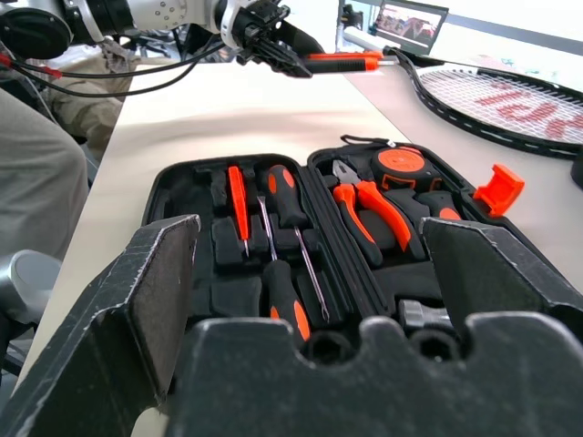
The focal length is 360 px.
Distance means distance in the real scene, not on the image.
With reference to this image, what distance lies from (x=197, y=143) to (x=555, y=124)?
1.621 ft

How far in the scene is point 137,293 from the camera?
6.1 cm

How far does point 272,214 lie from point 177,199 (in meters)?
0.096

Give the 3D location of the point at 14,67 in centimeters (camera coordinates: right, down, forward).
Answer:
(-28.6, -15.2, 37.4)

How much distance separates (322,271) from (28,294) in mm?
345

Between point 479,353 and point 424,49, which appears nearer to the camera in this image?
point 479,353

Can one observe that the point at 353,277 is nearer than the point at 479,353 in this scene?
No

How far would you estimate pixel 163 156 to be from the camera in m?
0.425

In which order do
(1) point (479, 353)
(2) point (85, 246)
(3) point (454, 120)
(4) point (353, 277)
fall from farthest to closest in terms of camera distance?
1. (3) point (454, 120)
2. (2) point (85, 246)
3. (4) point (353, 277)
4. (1) point (479, 353)

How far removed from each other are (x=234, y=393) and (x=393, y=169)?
0.329 metres

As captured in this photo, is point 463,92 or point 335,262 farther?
point 463,92

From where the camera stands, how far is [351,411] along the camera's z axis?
40mm

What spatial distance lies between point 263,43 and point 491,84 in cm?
44.9

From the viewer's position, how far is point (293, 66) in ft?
1.404

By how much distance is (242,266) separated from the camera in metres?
0.268

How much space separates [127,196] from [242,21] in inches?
8.93

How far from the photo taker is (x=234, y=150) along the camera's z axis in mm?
434

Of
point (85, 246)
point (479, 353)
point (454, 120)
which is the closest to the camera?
point (479, 353)

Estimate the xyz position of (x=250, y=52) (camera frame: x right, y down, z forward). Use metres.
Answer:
(-0.043, -0.189, 0.421)

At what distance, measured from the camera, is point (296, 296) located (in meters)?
0.236

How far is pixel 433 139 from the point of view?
47.6 centimetres

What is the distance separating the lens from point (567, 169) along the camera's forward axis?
0.422 m

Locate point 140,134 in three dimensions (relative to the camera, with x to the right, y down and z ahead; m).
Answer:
(-0.190, -0.103, 0.465)
